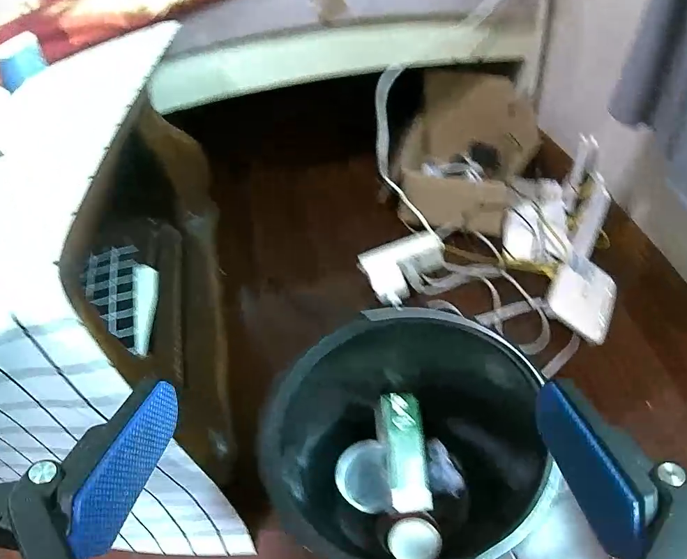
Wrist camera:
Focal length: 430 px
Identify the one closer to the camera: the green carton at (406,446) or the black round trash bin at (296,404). the black round trash bin
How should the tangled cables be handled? Move them gently without pulling, so nothing gets unplugged or damaged.
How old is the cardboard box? Can't tell from the photo.
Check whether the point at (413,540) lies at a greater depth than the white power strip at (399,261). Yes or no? no
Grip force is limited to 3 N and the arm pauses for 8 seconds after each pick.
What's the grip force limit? 3 N.
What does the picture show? A gripper is over a black bin with some items inside, beside a cloth-covered table, with a cardboard box and tangled cables on a dark floor.
